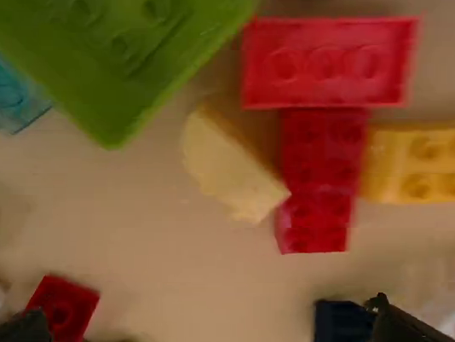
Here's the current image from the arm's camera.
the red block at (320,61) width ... 31 millimetres
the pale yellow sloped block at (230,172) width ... 25 millimetres
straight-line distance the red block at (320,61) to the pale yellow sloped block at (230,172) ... 54 millimetres
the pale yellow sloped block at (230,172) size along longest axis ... 48 millimetres
